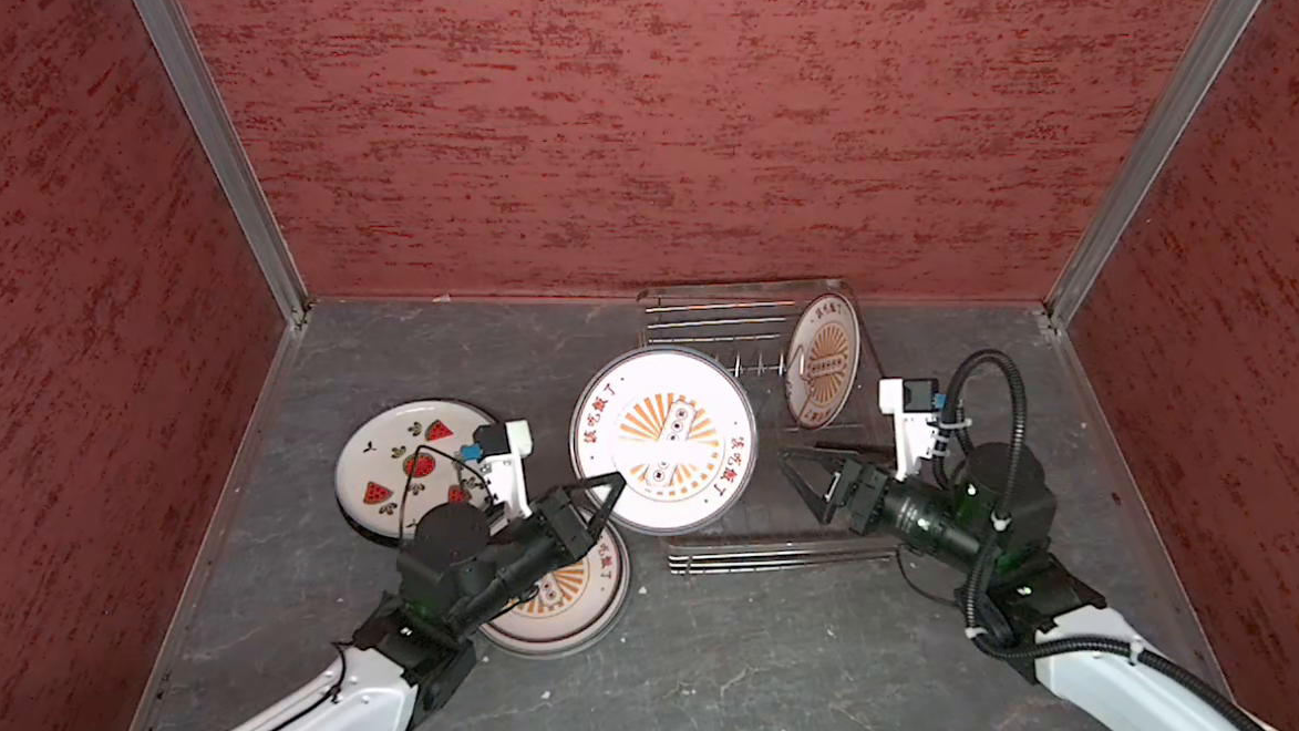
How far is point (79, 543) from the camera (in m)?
0.799
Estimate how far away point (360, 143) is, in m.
1.062
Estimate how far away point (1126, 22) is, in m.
0.944
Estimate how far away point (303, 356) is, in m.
1.183
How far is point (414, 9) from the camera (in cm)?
92.3
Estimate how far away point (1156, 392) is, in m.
1.068
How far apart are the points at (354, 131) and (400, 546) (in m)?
0.540
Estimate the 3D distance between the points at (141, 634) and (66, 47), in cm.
62.2
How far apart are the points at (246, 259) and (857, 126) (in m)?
0.871
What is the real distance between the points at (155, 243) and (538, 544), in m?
0.609
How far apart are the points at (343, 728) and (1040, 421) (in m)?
0.966
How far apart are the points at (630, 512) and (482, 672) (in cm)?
27.7
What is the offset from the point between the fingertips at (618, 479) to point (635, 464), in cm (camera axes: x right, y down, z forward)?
1.6, -1.4, 0.1
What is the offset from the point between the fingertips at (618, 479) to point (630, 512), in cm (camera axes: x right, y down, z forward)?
1.2, 3.1, -1.1
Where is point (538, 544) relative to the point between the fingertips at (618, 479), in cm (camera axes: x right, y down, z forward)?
-6.7, 4.8, -7.9
